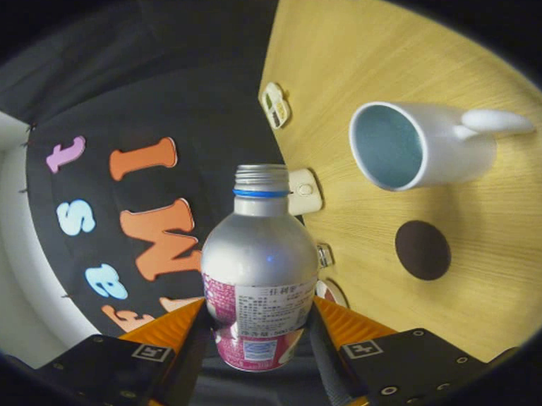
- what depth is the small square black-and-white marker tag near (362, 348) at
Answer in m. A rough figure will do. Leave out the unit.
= 0.07
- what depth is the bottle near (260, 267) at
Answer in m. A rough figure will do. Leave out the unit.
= 0.10
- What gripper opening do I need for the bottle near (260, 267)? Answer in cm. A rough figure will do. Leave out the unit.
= 6
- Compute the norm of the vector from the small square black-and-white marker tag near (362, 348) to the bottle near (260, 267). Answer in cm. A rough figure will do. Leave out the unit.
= 6
